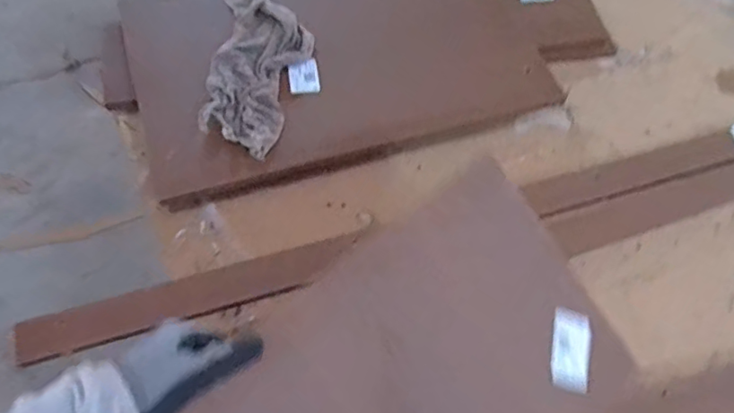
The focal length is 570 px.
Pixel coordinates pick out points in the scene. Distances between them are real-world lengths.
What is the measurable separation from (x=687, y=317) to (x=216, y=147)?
626 millimetres

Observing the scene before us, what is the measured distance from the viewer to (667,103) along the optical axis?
878mm

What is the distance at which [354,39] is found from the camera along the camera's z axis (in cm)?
81.1

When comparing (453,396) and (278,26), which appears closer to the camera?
(453,396)

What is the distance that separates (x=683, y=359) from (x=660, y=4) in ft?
1.987

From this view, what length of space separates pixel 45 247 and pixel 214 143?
732 millimetres

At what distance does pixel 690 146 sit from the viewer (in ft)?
2.754

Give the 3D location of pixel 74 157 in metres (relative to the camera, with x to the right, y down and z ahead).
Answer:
(-0.719, -0.121, 1.384)

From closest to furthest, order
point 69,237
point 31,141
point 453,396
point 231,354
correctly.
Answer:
point 231,354 < point 453,396 < point 69,237 < point 31,141

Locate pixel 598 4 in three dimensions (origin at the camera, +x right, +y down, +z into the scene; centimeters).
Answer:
(39.4, -34.5, 98.2)

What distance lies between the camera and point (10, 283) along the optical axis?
1196 millimetres

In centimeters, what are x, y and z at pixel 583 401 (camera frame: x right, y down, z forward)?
(20.7, 18.6, 56.0)

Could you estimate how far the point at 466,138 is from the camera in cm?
80.8

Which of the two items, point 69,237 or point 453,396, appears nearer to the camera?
point 453,396

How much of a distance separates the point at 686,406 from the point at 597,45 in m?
0.526

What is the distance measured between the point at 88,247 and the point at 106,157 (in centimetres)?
26.5

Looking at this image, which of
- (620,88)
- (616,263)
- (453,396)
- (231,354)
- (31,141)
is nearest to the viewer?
(231,354)

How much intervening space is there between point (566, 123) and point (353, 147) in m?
0.328

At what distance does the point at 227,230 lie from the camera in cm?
73.0

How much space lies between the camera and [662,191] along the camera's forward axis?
2.642 ft

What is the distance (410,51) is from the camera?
807 millimetres

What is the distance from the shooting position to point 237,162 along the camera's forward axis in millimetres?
715

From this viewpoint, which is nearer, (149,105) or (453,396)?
(453,396)
